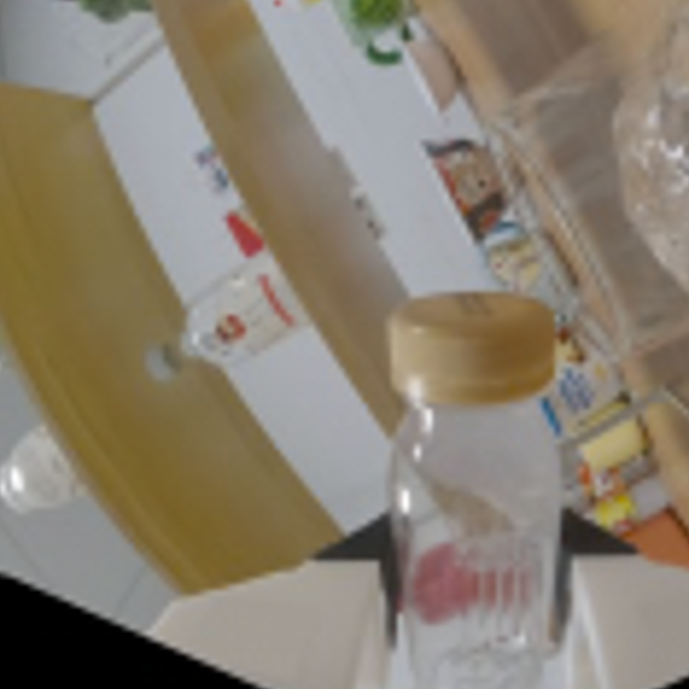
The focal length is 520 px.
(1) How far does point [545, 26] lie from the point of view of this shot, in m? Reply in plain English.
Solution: Estimated at 0.210 metres.
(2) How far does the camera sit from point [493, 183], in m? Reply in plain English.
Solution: The camera is 0.540 metres from point [493, 183].
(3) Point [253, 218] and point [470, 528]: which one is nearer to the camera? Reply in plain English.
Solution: Point [470, 528].
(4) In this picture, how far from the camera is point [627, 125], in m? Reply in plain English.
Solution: That's 0.070 metres.
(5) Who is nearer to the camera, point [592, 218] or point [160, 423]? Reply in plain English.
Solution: The nearer one is point [592, 218].
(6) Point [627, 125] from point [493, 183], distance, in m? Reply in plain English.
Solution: The distance is about 0.506 metres.
